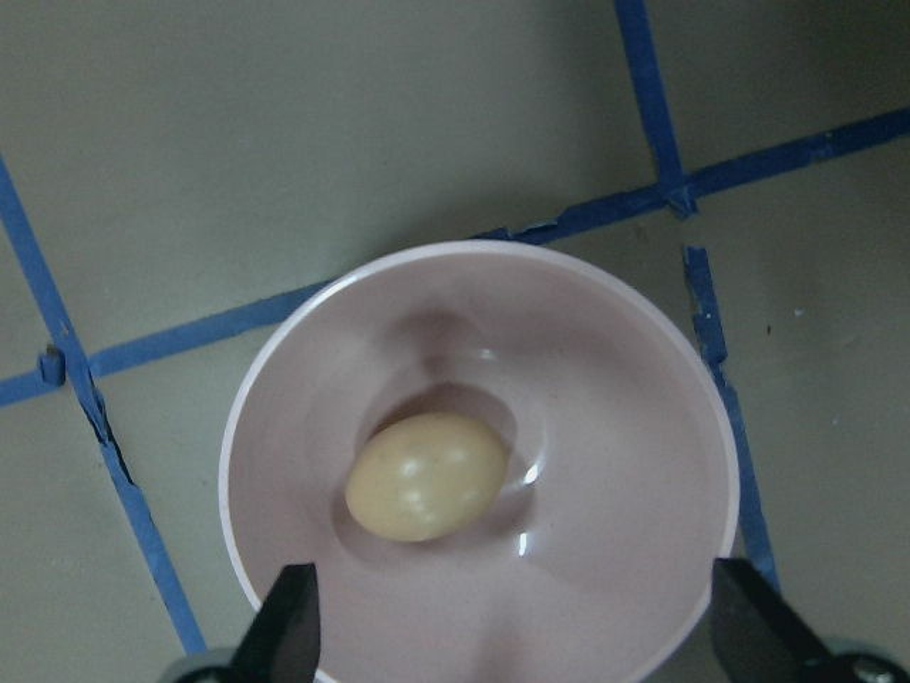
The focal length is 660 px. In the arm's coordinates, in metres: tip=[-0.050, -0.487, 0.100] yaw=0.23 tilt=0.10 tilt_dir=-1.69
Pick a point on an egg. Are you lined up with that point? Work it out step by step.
Egg: pixel (428, 475)
Where the gripper would land: (501, 466)
Offset right in the image ≈ -0.025 m
Offset up in the image ≈ 0.000 m
Image right, in the arm's axes = (cos(yaw), sin(yaw)) = (cos(0.23), sin(0.23)) = (0.974, 0.228)
Image up, in the arm's axes = (-sin(yaw), cos(yaw)) = (-0.228, 0.974)
Move = offset right · image right + offset up · image up = -0.025 · (0.974, 0.228) + 0.000 · (-0.228, 0.974) = (-0.024, -0.006) m
New position = tip + move = (-0.050, -0.487) + (-0.024, -0.006) = (-0.074, -0.493) m
Distance to move = √((-0.024)² + (-0.006)²) = 0.025 m
Lined up (within 0.02 m)? 0.025 ≥ 0.02, so no
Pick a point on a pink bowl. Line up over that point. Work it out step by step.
Pink bowl: pixel (579, 582)
Where the gripper would land: (501, 466)
Offset right in the image ≈ 0.027 m
Offset up in the image ≈ -0.038 m
Image right, in the arm's axes = (cos(yaw), sin(yaw)) = (cos(0.23), sin(0.23)) = (0.974, 0.228)
Image up, in the arm's axes = (-sin(yaw), cos(yaw)) = (-0.228, 0.974)
Move = offset right · image right + offset up · image up = 0.027 · (0.974, 0.228) + (-0.038) · (-0.228, 0.974) = (0.035, -0.031) m
New position = tip + move = (-0.050, -0.487) + (0.035, -0.031) = (-0.015, -0.518) m
Distance to move = √(0.035² + (-0.031)²) = 0.047 m
Lined up before moving (within 0.02 m)? 0.047 ≥ 0.02, so no
